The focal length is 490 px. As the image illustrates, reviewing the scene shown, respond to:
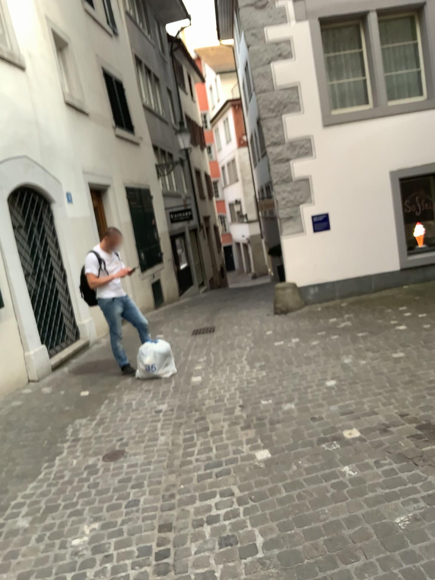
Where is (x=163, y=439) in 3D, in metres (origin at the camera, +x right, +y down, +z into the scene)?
(-0.41, 1.13, 3.65)

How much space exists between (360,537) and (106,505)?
4.85ft

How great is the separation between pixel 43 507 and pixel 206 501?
1.03 metres

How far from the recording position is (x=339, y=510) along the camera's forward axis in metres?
2.39

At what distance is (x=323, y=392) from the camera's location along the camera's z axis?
3910 mm

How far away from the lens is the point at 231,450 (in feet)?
10.7

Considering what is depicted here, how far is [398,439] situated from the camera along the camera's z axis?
291 cm

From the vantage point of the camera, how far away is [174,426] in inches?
153

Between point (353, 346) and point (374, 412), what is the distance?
1.66 m

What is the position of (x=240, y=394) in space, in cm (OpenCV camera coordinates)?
(19, 93, 428)

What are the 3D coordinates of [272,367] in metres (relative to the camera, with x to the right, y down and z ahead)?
(0.53, 0.78, 4.86)

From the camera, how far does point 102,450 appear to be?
3631mm

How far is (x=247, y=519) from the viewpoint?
8.20 feet

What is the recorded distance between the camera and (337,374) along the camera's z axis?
4262 mm

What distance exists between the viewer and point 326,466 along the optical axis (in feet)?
9.18
